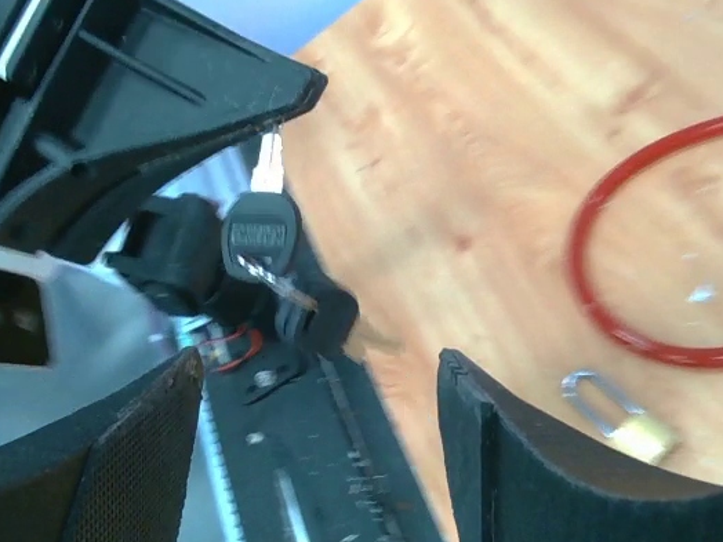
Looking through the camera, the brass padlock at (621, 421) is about 378 millimetres away.
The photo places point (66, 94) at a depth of 196 millimetres.
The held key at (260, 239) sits 183 millimetres from the camera.
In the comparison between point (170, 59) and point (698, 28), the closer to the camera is point (170, 59).
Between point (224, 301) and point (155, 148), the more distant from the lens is point (224, 301).
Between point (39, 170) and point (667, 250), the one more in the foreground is point (39, 170).
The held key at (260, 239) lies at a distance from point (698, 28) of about 443 millimetres.
